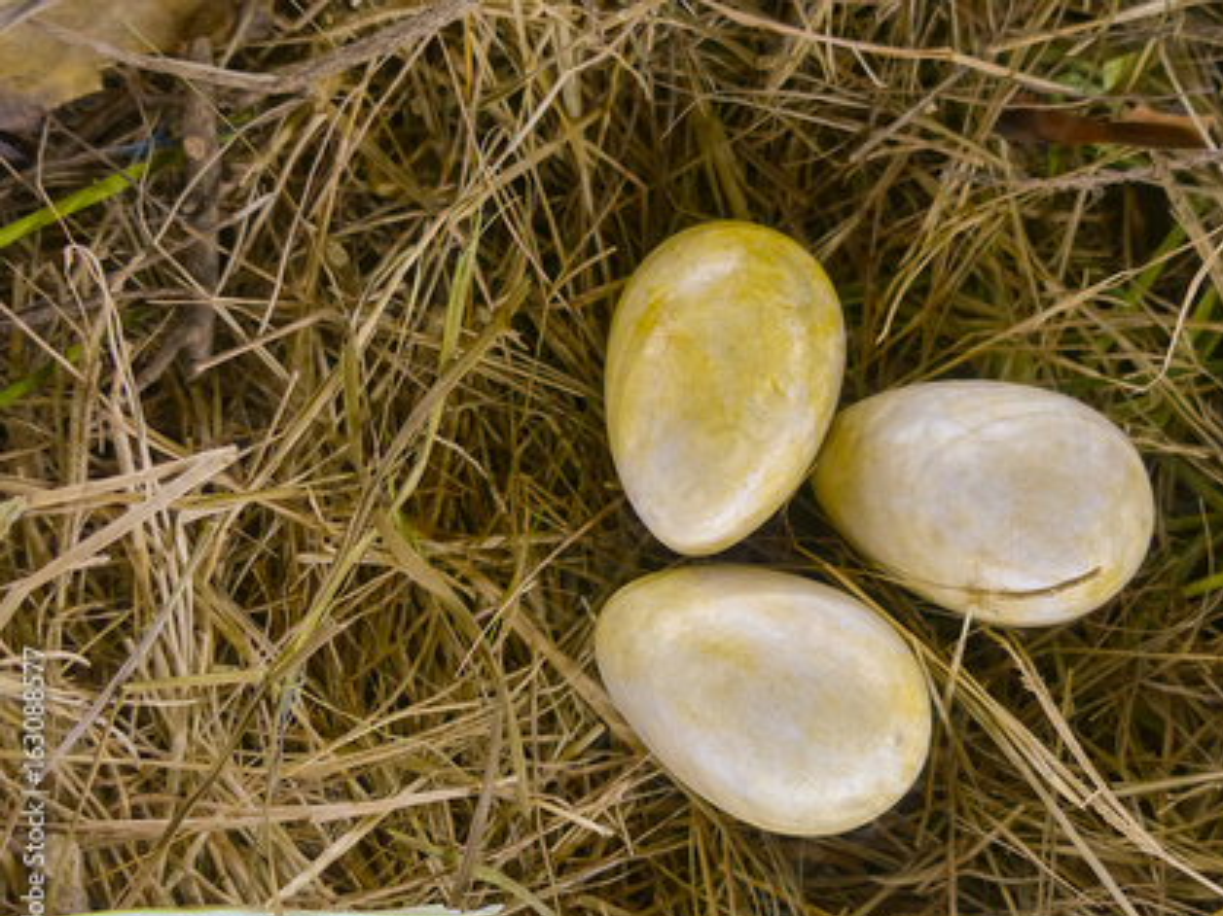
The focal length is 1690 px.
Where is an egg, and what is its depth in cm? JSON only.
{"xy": [990, 497], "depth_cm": 29.3}
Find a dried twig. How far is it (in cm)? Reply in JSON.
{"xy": [197, 229], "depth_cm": 30.4}
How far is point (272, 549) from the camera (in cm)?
31.9
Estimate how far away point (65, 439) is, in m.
0.307
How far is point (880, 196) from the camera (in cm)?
33.0
